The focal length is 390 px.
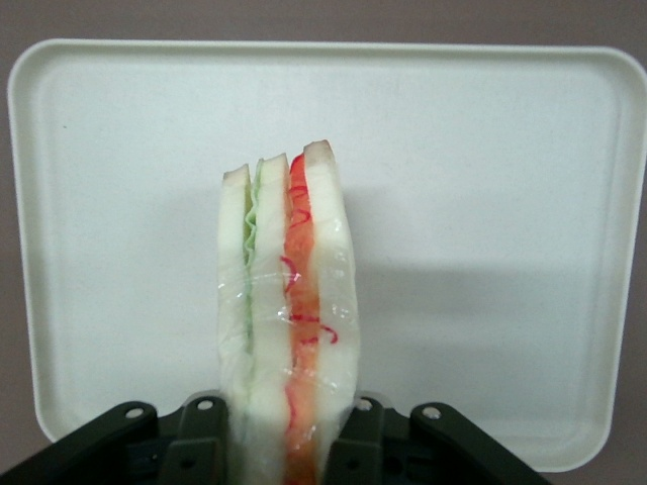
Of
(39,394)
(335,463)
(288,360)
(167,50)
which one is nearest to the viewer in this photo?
(335,463)

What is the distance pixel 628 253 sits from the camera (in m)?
0.247

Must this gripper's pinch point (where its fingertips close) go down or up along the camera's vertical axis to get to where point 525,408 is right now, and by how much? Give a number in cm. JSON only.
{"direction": "down", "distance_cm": 5.7}

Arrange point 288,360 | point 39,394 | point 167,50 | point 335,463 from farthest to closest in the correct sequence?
point 39,394 → point 167,50 → point 288,360 → point 335,463

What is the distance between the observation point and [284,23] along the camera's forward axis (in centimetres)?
23.7

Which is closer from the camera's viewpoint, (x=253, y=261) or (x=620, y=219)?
(x=253, y=261)

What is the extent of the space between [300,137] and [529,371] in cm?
21.5

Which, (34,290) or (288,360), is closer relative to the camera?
(288,360)

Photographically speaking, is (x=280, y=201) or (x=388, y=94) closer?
(x=280, y=201)

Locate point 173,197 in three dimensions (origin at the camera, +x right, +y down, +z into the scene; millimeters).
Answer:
(-98, -32, 250)

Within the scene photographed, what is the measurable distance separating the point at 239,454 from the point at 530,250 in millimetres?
222

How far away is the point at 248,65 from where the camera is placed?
23.9 cm

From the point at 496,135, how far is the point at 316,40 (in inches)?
4.91

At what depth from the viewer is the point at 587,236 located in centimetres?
24.8

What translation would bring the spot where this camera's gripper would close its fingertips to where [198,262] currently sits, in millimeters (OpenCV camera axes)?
(-71, -43, 92)

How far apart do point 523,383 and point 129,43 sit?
1.090 feet

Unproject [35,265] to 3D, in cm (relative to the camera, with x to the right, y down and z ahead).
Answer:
(-19.1, 1.2, 25.7)

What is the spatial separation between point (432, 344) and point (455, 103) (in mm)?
154

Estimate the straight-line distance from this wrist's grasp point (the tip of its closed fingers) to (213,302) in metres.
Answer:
0.115

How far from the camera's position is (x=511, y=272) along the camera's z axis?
252 millimetres

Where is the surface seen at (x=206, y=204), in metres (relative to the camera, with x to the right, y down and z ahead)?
(-0.077, -0.028, 0.251)

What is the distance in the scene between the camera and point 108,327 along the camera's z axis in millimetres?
263

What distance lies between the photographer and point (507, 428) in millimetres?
266

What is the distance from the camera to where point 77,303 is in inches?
10.28

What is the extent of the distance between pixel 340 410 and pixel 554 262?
208 mm

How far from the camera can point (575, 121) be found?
23.9 cm

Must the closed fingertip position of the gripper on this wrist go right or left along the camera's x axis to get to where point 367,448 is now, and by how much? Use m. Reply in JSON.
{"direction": "right", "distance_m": 0.022}
